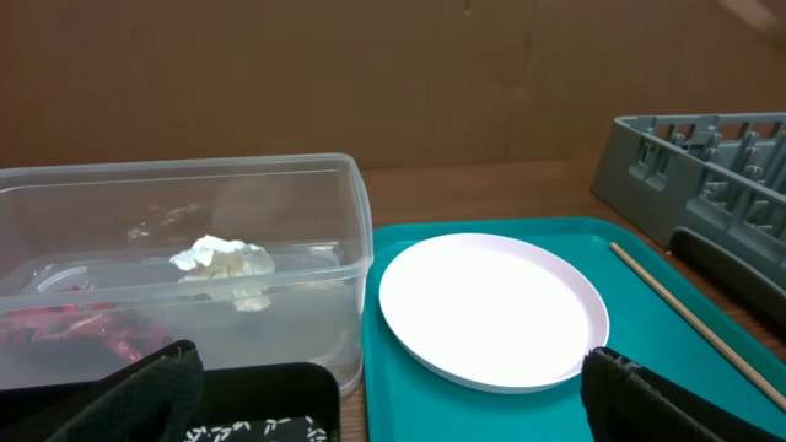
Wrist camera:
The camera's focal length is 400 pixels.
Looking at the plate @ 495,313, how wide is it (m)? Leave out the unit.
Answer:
0.181
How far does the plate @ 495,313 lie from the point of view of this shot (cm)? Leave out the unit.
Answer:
33.9
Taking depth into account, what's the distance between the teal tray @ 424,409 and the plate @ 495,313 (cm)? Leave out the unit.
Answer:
10.9
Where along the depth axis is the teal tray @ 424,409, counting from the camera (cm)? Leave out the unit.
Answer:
26.6
